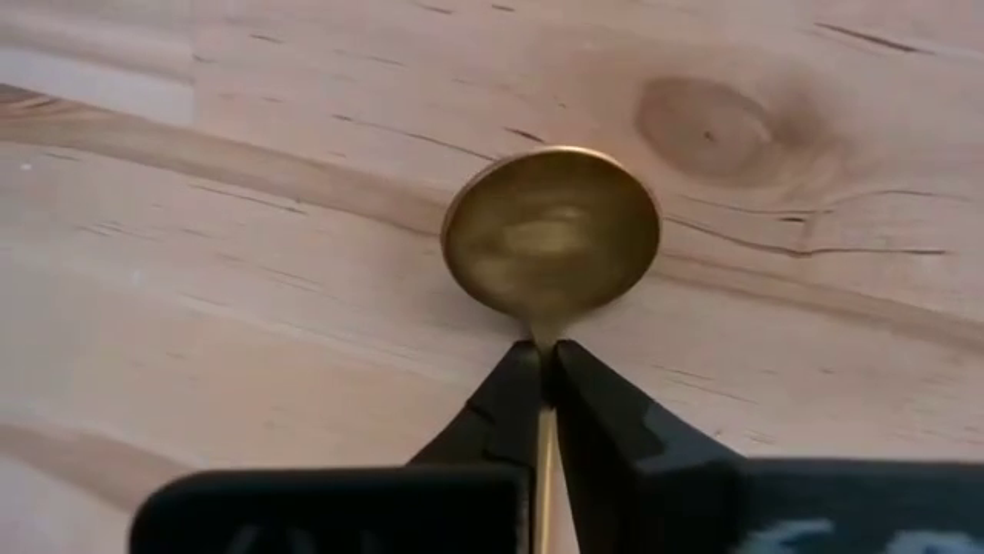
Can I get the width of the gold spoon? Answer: 37 millimeters
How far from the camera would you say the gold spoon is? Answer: 92 millimeters
